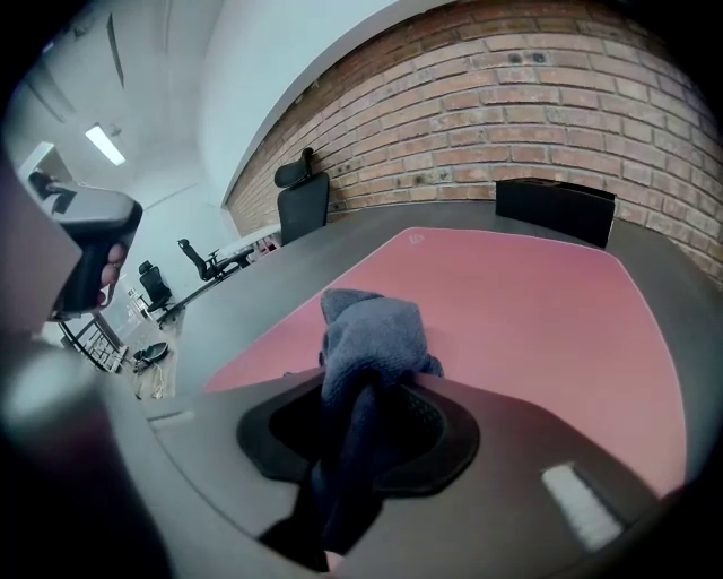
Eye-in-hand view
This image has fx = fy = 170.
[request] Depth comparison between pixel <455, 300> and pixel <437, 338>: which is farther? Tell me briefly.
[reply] Pixel <455, 300>, I'd say.
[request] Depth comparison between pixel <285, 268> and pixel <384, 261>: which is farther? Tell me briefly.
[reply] Pixel <285, 268>, I'd say.
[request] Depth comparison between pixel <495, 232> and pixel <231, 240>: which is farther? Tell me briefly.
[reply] Pixel <231, 240>, I'd say.
